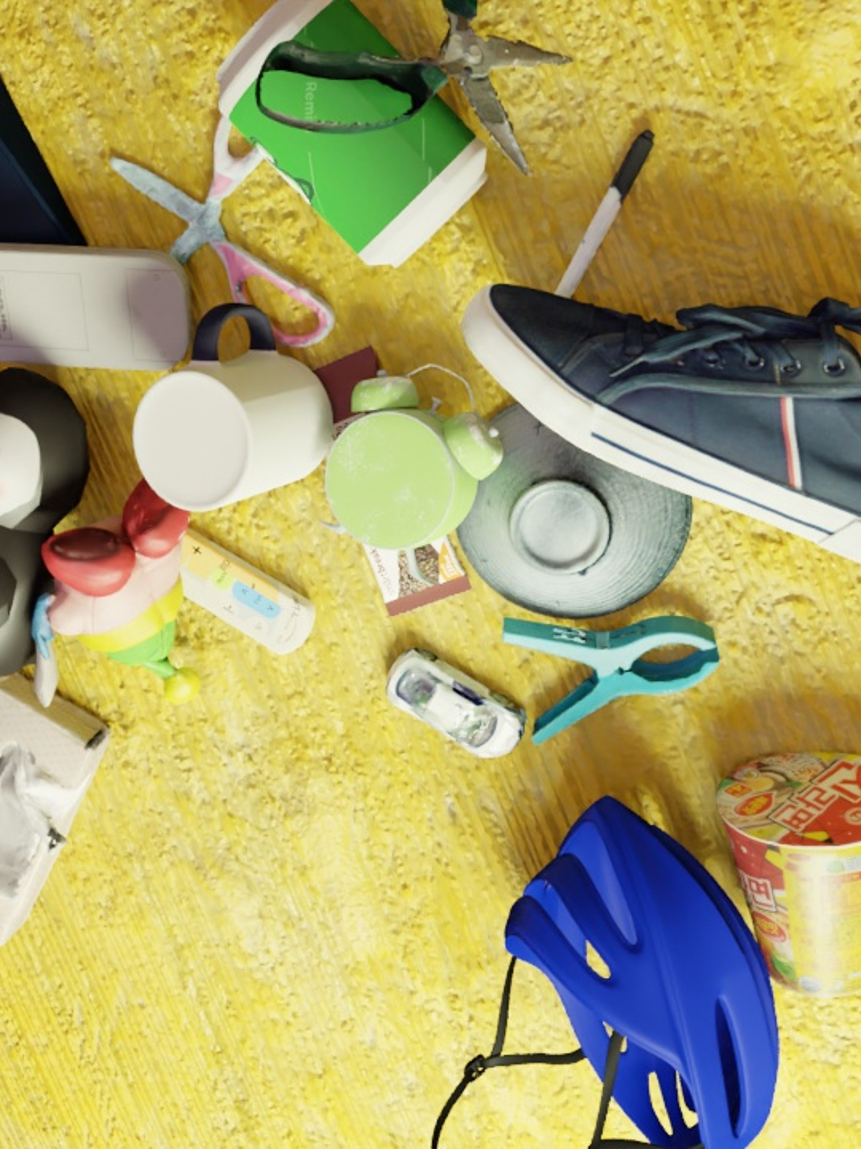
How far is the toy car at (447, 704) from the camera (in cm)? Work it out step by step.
Edge pixels: (391, 666), (518, 743)
True span ≈ 9.1 cm
Span in the image = √((518 - 391)² + (743 - 666)²) = 149 px
Focal length ≈ 1460 px
Distance from the camera = focal length × true span / span in the image = 1460 × 9.1 / 149 = 89.2 cm
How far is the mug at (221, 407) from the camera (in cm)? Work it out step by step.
Edge pixels: (230, 304), (230, 505)
True span ≈ 11.6 cm
Span in the image = 505 - 304 = 201 px
Distance from the camera = focal length × true span / span in the image = 1460 × 11.6 / 201 = 84.3 cm
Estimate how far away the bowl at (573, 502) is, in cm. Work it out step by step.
Edge pixels: (480, 483), (663, 581)
True span ≈ 11.7 cm
Span in the image = √((663 - 480)² + (581 - 483)²) = 208 px
Distance from the camera = focal length × true span / span in the image = 1460 × 11.7 / 208 = 82.1 cm
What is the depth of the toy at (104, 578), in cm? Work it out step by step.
Edge pixels: (170, 503), (171, 702)
True span ≈ 12.1 cm
Span in the image = √((171 - 170)² + (702 - 503)²) = 199 px
Distance from the camera = focal length × true span / span in the image = 1460 × 12.1 / 199 = 88.8 cm
